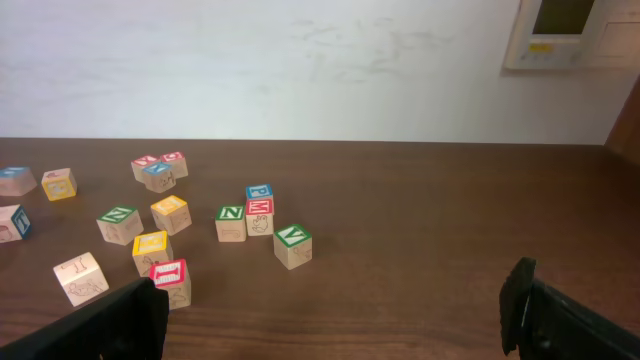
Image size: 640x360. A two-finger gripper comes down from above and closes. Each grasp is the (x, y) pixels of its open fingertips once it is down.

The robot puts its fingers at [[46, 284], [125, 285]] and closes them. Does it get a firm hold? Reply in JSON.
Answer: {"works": true}

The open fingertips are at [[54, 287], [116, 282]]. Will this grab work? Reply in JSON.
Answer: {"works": true}

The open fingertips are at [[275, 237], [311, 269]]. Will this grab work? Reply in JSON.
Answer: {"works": true}

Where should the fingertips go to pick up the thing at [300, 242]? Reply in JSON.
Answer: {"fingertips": [[263, 268], [324, 242]]}

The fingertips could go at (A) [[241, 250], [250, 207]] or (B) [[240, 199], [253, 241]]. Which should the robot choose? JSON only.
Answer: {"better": "B", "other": "finger_hits_object"}

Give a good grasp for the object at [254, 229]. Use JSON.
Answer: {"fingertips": [[211, 221], [282, 213]]}

